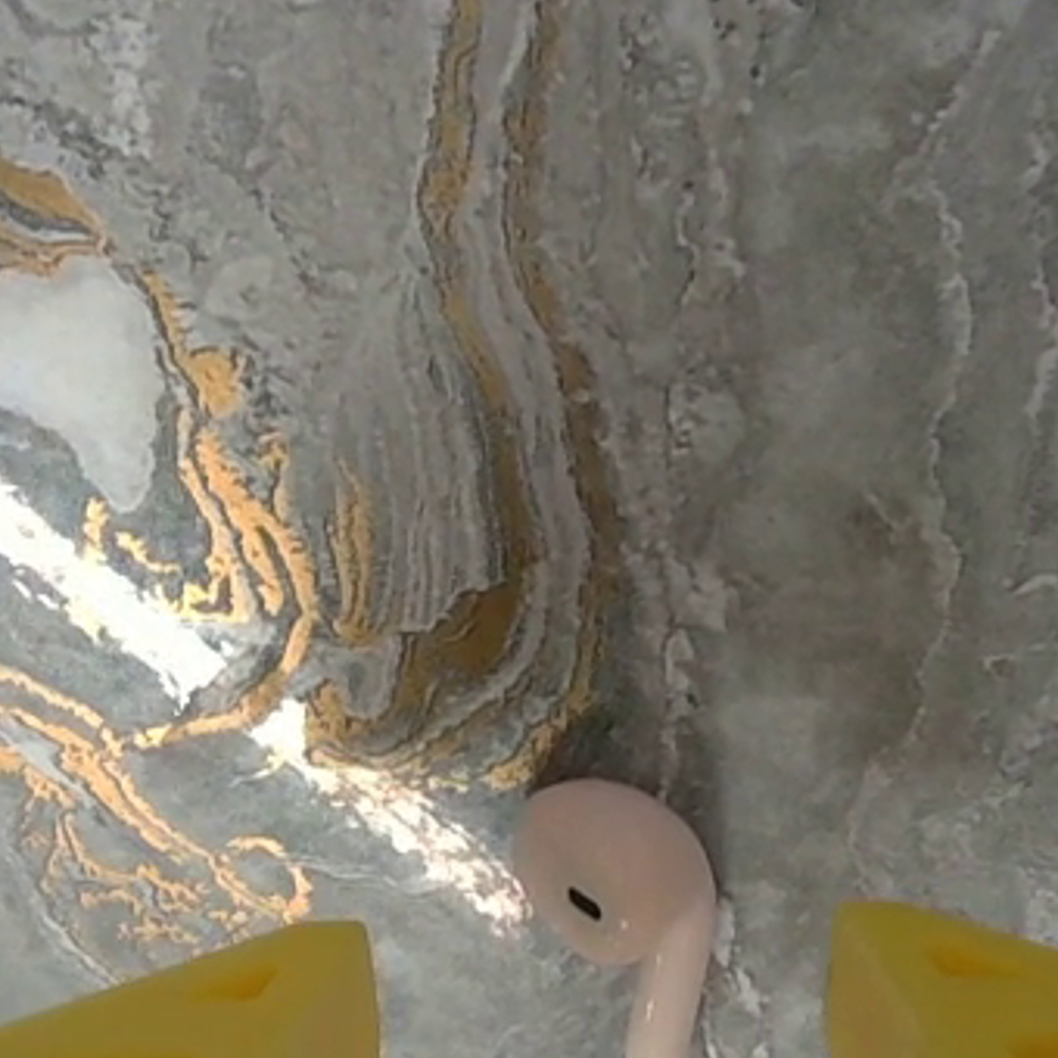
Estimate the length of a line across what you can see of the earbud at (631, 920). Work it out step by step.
Real span ≈ 1.4 cm
Endpoints: (579, 953), (712, 871)
Apparent span = √((712 - 579)² + (953 - 871)²) = 156 px
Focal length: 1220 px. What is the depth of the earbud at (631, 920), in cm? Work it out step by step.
Depth = focal length · real span / apparent span = 1220 · 1.4 / 156 = 10.9 cm
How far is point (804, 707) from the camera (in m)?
0.108
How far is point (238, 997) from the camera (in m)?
0.077
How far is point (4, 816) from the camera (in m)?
0.116
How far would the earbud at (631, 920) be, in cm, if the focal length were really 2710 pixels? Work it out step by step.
Depth = focal length · real span / apparent span = 2710 · 1.4 / 156 = 24.3 cm
